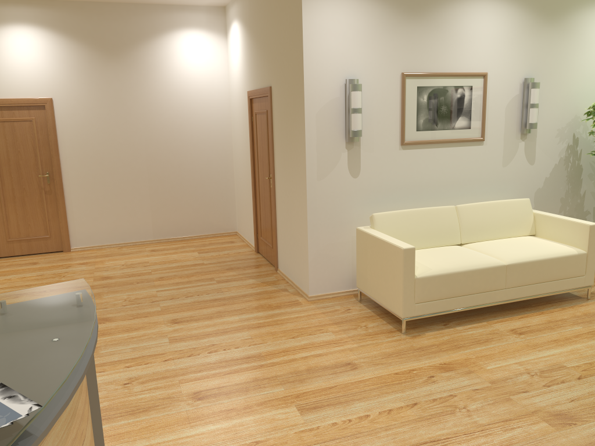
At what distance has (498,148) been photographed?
5.53m

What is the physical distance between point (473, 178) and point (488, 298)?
1.51 meters

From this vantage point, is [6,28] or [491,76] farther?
[6,28]

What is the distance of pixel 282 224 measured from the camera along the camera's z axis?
5.75 m

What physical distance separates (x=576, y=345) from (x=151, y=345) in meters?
3.36

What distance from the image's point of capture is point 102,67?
7002 millimetres

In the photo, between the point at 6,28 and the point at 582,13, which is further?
the point at 6,28

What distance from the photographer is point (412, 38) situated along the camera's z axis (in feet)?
16.3

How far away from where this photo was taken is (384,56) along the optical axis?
4.89m

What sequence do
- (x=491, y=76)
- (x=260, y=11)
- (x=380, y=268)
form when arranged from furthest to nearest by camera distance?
(x=260, y=11) > (x=491, y=76) > (x=380, y=268)

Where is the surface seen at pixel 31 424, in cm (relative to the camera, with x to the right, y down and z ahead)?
(-66, 50, 128)

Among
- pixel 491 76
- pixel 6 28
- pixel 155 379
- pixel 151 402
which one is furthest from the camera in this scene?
pixel 6 28

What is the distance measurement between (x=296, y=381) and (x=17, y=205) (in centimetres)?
527

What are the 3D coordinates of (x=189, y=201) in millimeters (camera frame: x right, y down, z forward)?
(-1626, -318, 7730)

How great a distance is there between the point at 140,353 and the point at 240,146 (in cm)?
388

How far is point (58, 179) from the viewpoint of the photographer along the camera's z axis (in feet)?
23.2

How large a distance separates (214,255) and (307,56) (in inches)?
126

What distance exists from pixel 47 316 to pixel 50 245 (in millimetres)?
5959

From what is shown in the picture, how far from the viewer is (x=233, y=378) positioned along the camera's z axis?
363 centimetres

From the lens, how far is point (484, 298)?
177 inches

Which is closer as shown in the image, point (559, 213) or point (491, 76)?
point (491, 76)

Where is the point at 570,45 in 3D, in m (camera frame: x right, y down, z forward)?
(2.97, -1.93, 5.59)

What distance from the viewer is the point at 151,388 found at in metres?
3.53
